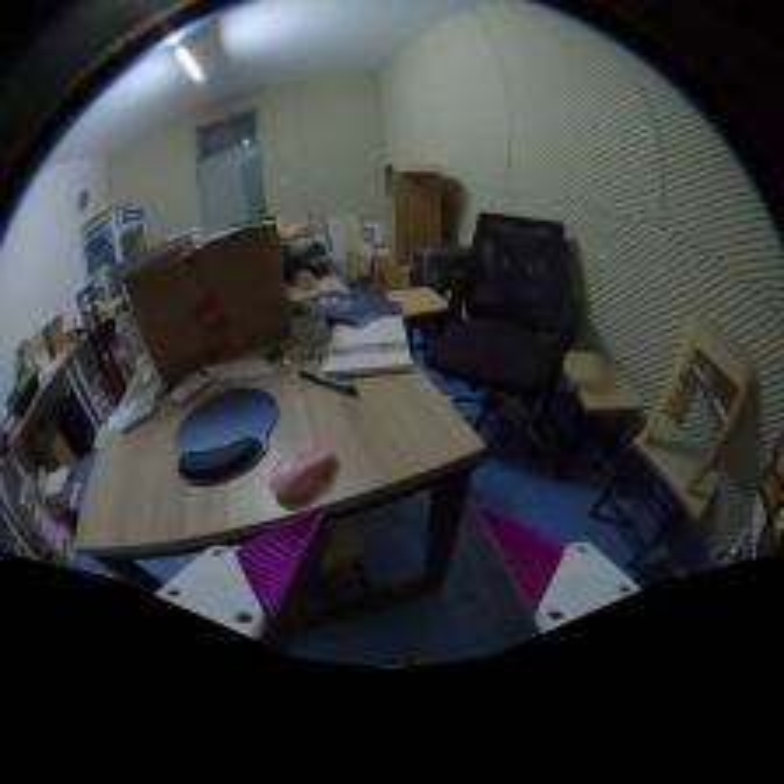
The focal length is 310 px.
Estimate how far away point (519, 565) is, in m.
0.091
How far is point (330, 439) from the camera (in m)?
0.472
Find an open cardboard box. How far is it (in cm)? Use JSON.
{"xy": [204, 299], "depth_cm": 62.5}
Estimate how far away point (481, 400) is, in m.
1.498
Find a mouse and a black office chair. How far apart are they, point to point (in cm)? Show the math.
Mouse: pixel (309, 474), depth ≈ 39.0 cm
Black office chair: pixel (512, 295), depth ≈ 134.6 cm
Difference across the image ≈ 89.4 cm
Depth difference = 134.6 - 39.0 = 95.6 cm
Total distance = sqrt(difference across the image^2 + depth difference^2) = sqrt(89.4^2 + 95.6^2) = 130.9 cm
